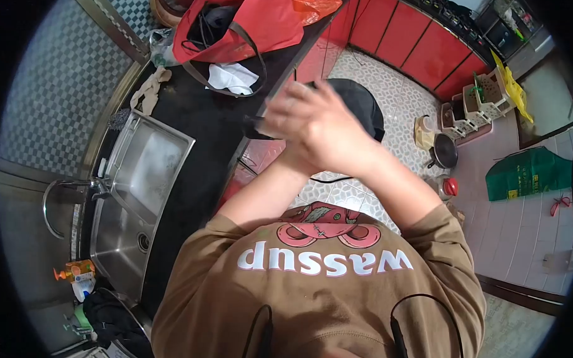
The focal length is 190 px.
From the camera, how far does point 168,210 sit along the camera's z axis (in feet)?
1.64

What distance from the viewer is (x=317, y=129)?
210 millimetres

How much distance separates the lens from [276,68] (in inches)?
21.78

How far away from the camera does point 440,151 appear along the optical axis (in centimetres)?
123.5

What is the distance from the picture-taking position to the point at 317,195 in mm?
1341

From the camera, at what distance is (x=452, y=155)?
3.910 ft

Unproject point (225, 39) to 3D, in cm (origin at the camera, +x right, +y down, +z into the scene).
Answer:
(-14.9, -33.4, 35.7)

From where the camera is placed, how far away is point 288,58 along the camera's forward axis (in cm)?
55.9

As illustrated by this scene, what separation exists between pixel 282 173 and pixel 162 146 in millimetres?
635

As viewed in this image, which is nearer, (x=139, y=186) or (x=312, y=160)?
(x=312, y=160)

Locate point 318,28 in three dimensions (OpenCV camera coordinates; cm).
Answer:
(12.4, -60.8, 59.2)

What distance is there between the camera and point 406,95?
1.34 meters

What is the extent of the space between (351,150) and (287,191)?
0.13 m

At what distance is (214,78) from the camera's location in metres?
0.55

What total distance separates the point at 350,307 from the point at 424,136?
1.60 metres

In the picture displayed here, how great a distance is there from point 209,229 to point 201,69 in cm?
54.3

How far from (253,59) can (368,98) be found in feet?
1.57

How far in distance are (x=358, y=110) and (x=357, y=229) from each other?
167 mm

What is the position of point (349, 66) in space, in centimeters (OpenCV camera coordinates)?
(54.2, -98.2, 140.9)
